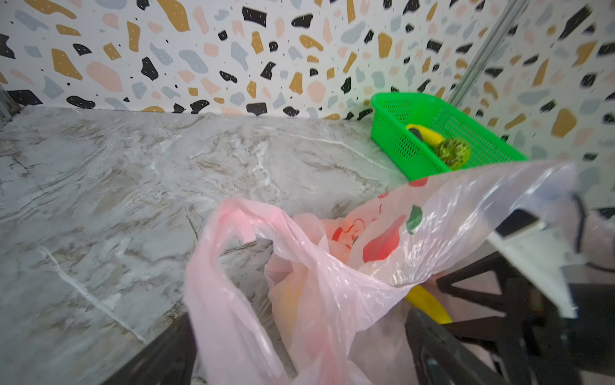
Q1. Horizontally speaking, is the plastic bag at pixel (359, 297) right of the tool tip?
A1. Yes

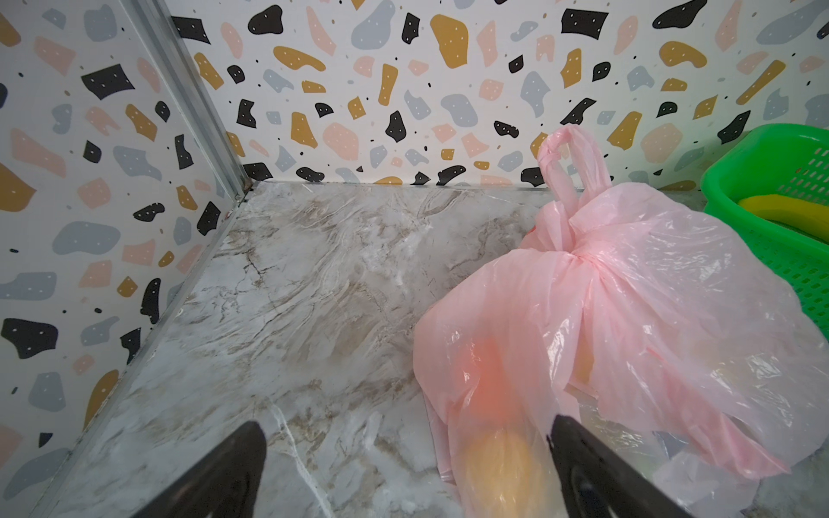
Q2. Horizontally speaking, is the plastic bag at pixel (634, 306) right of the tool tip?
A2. Yes

